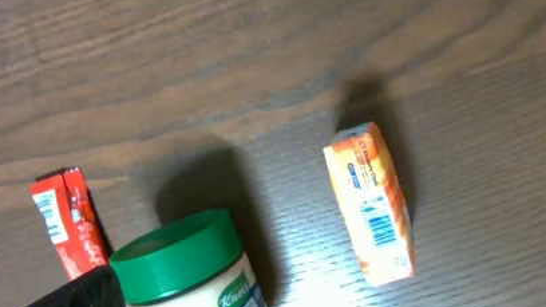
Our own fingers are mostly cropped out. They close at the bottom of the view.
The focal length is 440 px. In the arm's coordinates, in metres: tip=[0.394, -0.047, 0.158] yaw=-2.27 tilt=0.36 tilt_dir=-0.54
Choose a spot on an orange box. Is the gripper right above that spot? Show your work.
Orange box: at (363, 173)
Spot straight below the gripper: (346, 191)
Offset right in the image ~ 0.008 m
Offset up in the image ~ 0.009 m
Image right, in the arm's axes = (cos(yaw), sin(yaw)) = (cos(-2.27), sin(-2.27)) = (-0.644, -0.765)
Image up, in the arm's axes = (-sin(yaw), cos(yaw)) = (0.765, -0.644)
Move = offset right * image right + offset up * image up = 0.008 * (-0.644, -0.765) + 0.009 * (0.765, -0.644) = (0.002, -0.012) m
Goal = tip + move = (0.394, -0.047) + (0.002, -0.012) = (0.396, -0.059) m
Length of the move = sqrt(0.002**2 + (-0.012)**2) = 0.012 m
Lined up (within 0.02 m)? 0.012 < 0.02, so yes
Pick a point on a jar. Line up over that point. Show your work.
Jar: at (196, 306)
Spot straight below the gripper: (346, 191)
Offset right in the image ~ -0.072 m
Offset up in the image ~ -0.056 m
Image right, in the arm's axes = (cos(yaw), sin(yaw)) = (cos(-2.27), sin(-2.27)) = (-0.644, -0.765)
Image up, in the arm's axes = (-sin(yaw), cos(yaw)) = (0.765, -0.644)
Move = offset right * image right + offset up * image up = -0.072 * (-0.644, -0.765) + (-0.056) * (0.765, -0.644) = (0.004, 0.091) m
Goal = tip + move = (0.394, -0.047) + (0.004, 0.091) = (0.398, 0.044) m
Length of the move = sqrt(0.004**2 + 0.091**2) = 0.091 m
Lined up before the move (within 0.02 m)? 0.091 >= 0.02, so no
